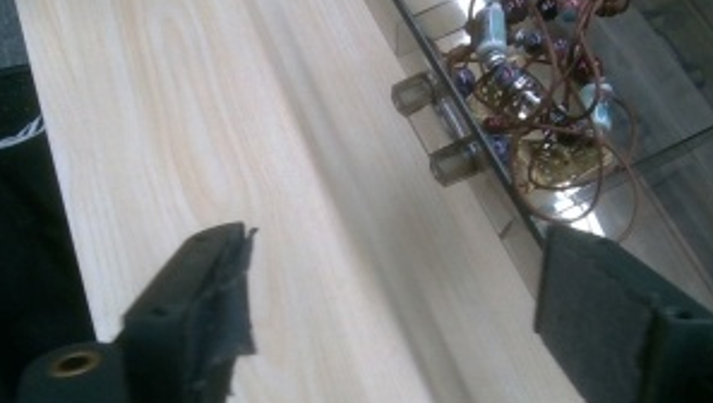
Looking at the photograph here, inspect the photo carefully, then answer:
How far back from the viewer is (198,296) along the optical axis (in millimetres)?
72

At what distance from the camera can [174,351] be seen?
66 mm

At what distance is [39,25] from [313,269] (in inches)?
7.04

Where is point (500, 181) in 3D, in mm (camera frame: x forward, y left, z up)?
(136, -37, 5)

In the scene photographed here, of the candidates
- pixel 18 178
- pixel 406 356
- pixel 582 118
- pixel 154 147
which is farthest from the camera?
pixel 18 178

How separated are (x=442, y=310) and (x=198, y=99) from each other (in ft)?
0.468

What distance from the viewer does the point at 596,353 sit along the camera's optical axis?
0.082 m

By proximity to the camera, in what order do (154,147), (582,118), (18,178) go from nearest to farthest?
(582,118)
(154,147)
(18,178)

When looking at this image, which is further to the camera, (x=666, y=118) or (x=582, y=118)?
(x=666, y=118)

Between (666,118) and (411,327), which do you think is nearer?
(411,327)

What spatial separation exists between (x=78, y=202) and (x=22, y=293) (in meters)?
0.101

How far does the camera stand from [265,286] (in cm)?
20.8

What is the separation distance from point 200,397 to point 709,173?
0.245m

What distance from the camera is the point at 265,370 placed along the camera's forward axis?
0.645 ft

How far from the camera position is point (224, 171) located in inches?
8.86

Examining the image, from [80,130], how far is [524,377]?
0.214 meters

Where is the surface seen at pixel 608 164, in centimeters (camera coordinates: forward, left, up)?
(15.6, -7.4, 1.1)

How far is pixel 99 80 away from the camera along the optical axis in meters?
0.239

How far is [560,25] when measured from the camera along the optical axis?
172 millimetres

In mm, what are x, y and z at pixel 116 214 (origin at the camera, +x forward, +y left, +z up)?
(216, 101, -6)

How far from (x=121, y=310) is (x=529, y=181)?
0.158 metres

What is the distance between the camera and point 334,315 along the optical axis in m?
0.206

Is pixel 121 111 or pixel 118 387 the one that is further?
pixel 121 111
